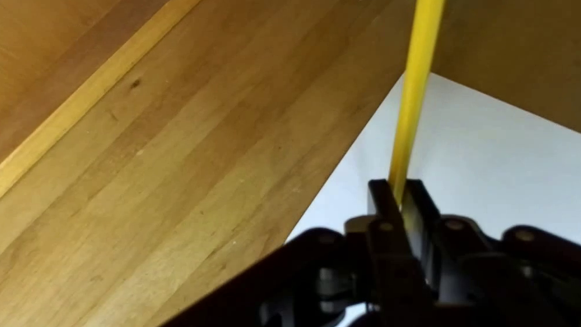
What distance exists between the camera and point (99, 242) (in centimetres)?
28.5

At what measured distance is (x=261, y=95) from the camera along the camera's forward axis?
0.945 feet

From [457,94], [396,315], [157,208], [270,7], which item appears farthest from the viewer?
[270,7]

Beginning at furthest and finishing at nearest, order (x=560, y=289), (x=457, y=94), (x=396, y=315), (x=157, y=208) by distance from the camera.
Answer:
(x=157, y=208) → (x=457, y=94) → (x=560, y=289) → (x=396, y=315)

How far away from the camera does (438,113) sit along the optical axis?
0.240 m

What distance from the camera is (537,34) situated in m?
0.237

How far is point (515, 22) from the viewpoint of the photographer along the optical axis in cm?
24.5

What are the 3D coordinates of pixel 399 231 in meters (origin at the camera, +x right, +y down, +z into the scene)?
(0.032, 0.020, 0.124)

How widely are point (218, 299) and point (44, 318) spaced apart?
0.769 feet

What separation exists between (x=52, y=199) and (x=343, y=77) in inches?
8.64

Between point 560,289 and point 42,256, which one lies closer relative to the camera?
point 560,289

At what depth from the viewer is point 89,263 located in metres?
0.282

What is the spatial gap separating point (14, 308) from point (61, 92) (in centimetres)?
14.9

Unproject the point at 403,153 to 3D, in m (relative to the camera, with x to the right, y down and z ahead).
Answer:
(0.042, -0.004, 0.157)

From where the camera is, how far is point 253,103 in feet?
0.944

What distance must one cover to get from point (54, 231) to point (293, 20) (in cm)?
21.8

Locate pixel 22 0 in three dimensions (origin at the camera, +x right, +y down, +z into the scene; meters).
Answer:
(-0.179, -0.110, 0.299)

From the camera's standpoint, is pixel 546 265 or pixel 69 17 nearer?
pixel 546 265

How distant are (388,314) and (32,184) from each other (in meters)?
0.316

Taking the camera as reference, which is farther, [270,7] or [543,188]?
[270,7]

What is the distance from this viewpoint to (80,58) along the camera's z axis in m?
0.331

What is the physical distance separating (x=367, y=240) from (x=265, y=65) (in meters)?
0.199

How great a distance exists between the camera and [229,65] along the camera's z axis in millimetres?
307
